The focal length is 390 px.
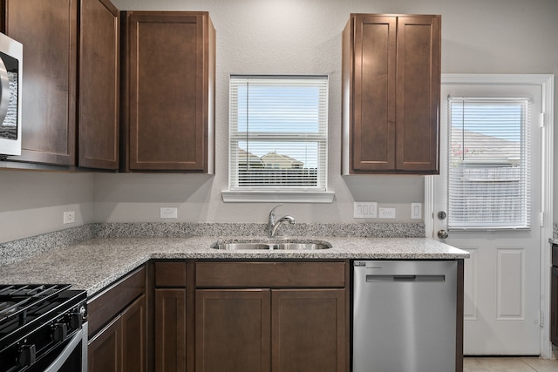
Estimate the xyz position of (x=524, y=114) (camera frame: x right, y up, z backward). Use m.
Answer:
(1.94, 0.56, -3.06)

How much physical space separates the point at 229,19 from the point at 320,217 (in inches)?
66.7

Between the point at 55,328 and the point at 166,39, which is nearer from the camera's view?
the point at 55,328

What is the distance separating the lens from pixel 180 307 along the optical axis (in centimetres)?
232

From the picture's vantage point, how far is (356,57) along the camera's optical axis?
8.71 ft

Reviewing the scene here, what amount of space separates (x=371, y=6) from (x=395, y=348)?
2483mm

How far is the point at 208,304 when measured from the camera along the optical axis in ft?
7.64

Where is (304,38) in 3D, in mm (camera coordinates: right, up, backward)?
(201, 1151, -3027)

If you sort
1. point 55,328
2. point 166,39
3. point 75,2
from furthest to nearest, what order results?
point 166,39
point 75,2
point 55,328

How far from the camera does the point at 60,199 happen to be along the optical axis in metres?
2.52

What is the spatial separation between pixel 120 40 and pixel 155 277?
1.61 metres

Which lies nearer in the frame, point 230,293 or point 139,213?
point 230,293

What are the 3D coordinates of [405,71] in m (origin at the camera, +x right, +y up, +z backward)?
(0.86, 0.78, -2.64)

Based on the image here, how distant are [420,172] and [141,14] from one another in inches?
86.1

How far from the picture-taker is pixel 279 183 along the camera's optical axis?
10.1 feet

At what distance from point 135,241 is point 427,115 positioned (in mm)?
2211

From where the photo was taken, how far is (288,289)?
233cm

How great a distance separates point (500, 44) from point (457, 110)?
0.62 metres

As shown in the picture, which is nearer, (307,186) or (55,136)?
(55,136)

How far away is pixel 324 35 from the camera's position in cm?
303

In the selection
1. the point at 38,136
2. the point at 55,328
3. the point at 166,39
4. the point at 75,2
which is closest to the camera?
the point at 55,328

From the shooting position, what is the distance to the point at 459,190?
10.0ft

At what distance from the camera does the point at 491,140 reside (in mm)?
3053
